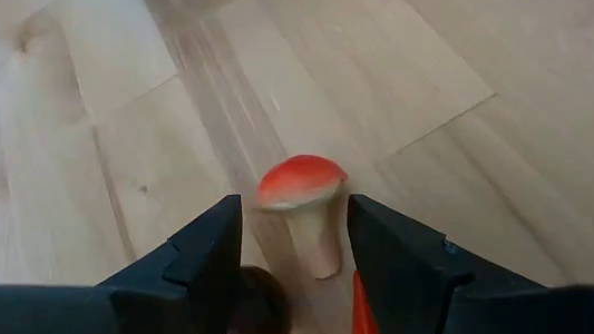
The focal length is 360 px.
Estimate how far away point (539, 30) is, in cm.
11.9
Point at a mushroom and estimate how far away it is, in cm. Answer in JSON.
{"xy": [302, 182], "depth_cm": 10.8}
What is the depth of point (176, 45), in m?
0.16
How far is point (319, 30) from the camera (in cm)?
14.4
